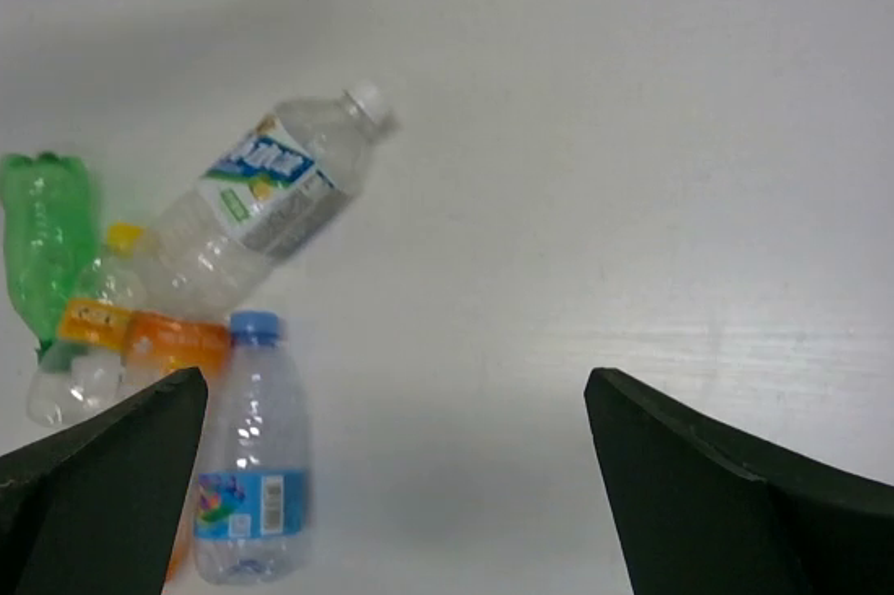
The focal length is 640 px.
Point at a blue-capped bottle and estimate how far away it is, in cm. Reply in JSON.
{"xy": [251, 457], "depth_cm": 39.9}
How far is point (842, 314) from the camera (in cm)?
34.8
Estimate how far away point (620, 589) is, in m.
0.356
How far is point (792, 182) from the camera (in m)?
0.365
